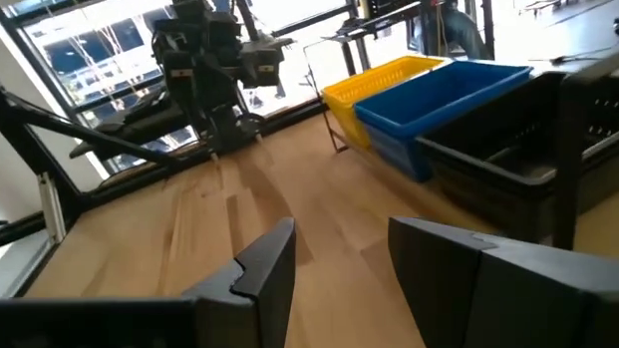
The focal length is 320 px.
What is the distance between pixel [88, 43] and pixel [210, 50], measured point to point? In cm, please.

320.6 centimetres

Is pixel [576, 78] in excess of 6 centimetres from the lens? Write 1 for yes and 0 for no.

1

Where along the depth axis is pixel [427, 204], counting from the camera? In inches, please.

14.4 inches

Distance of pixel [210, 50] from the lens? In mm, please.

534 millimetres

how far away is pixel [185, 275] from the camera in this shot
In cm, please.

38.7 centimetres

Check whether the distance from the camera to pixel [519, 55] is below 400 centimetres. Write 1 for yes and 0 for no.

1

